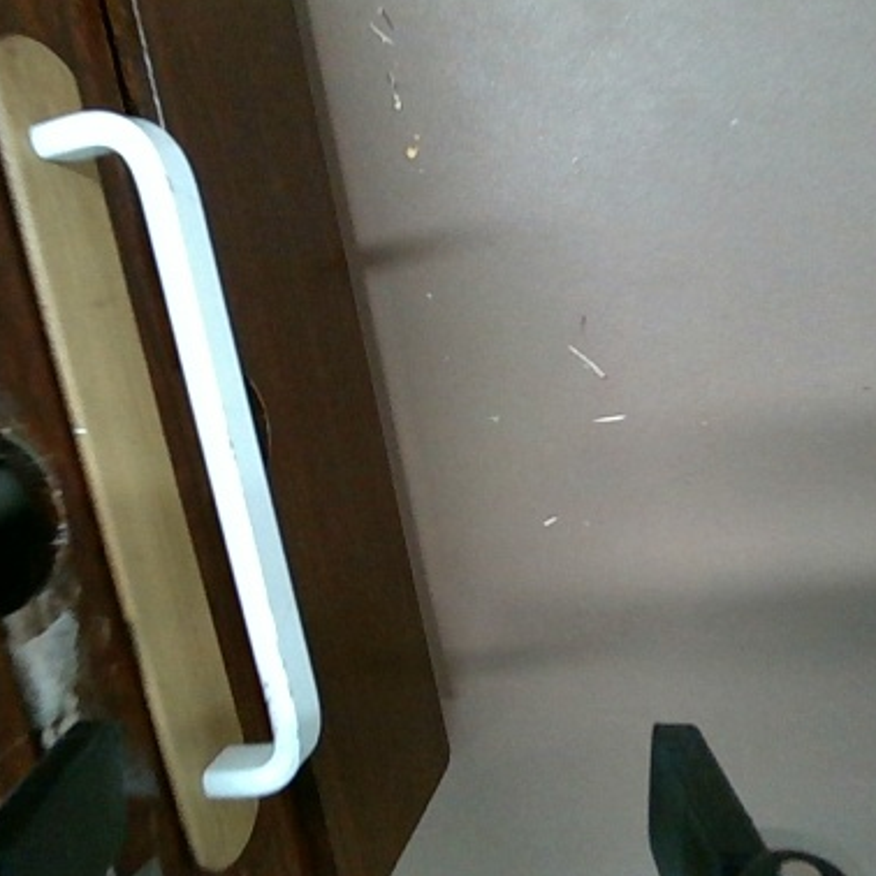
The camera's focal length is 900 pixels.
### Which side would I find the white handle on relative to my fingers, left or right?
left

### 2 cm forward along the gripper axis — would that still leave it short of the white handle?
Yep

